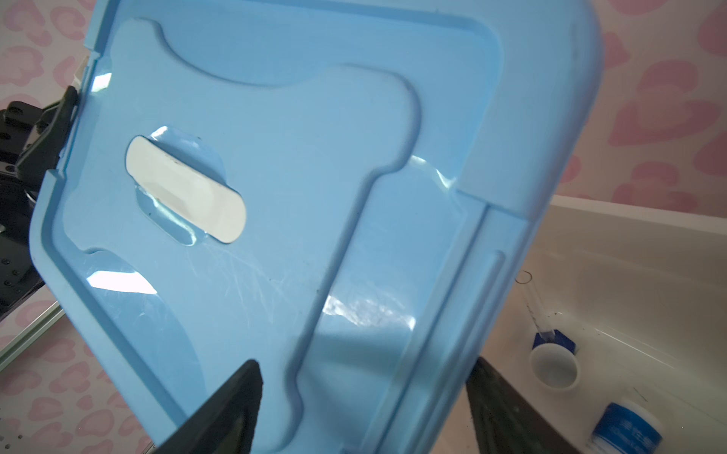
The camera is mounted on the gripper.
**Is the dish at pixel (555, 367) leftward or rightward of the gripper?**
It's right for the dish at pixel (555, 367).

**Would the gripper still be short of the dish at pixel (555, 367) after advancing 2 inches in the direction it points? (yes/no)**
Yes

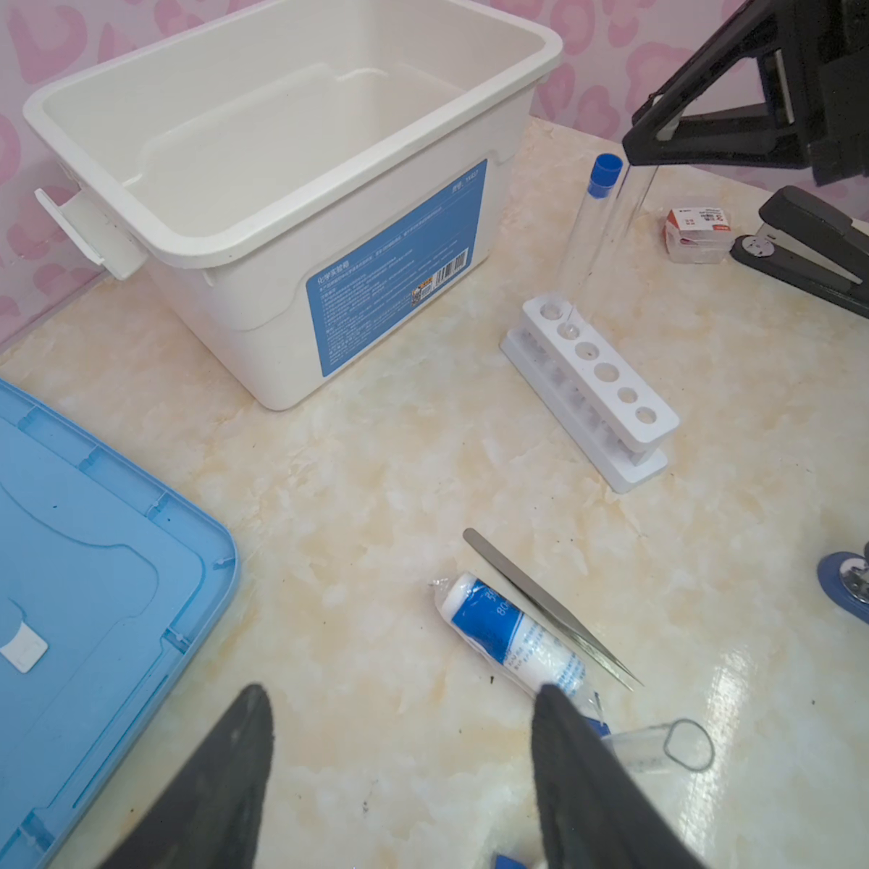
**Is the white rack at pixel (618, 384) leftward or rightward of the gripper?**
It's right for the white rack at pixel (618, 384).

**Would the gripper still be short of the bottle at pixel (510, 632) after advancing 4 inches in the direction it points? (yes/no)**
Yes

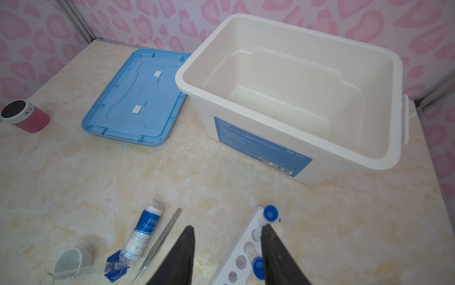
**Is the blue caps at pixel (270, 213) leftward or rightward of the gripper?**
It's right for the blue caps at pixel (270, 213).

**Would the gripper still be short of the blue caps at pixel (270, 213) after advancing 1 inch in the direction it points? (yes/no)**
Yes

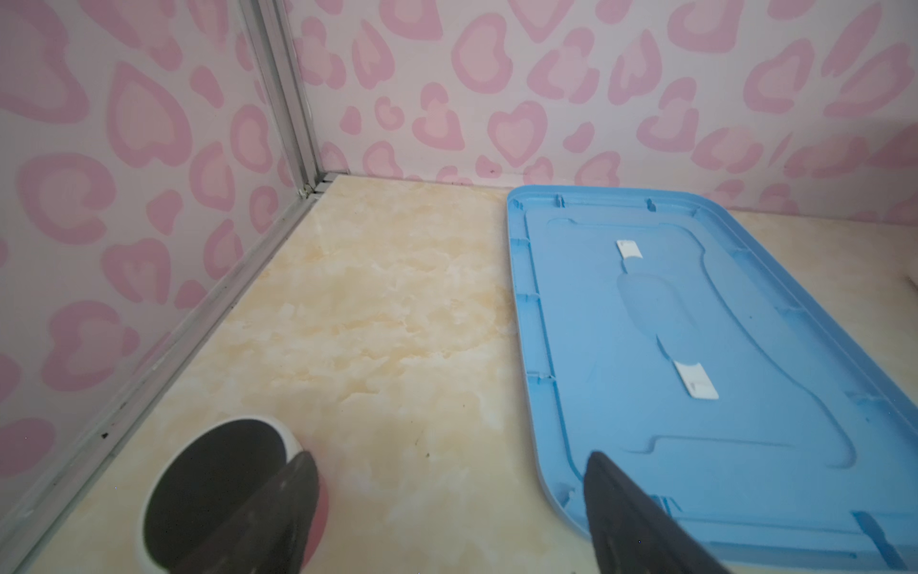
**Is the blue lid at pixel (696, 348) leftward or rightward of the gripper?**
It's right for the blue lid at pixel (696, 348).

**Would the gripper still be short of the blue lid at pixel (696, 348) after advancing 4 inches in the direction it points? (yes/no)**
Yes

